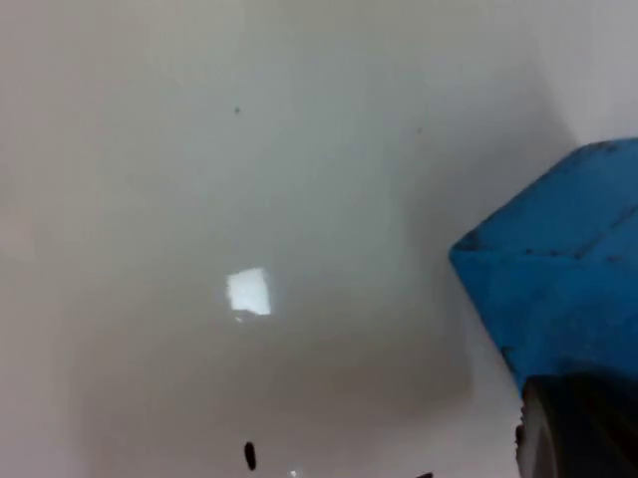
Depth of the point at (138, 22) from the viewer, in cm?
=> That's 11.0 cm.
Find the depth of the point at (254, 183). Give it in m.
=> The camera is 0.119 m from the point at (254, 183).
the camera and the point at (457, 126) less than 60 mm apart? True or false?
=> False
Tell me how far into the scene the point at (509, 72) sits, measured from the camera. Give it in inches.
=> It's 5.8 in away.
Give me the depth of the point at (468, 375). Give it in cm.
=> The depth is 14.1 cm.
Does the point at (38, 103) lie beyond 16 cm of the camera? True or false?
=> False
